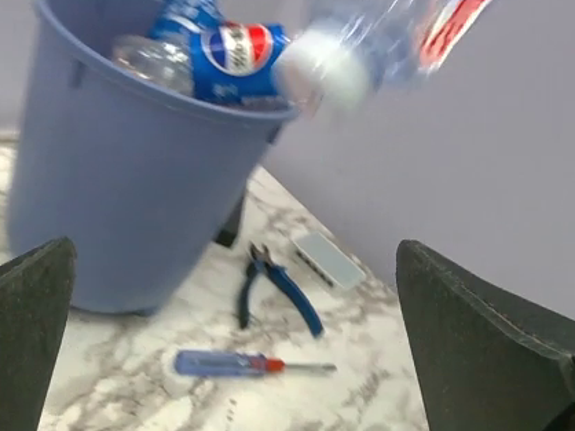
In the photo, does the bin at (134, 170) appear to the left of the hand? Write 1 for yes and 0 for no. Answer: 1
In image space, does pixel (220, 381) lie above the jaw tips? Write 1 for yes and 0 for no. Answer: 0
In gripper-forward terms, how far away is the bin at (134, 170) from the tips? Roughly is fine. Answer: 8 in
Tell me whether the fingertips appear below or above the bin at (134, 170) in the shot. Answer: below
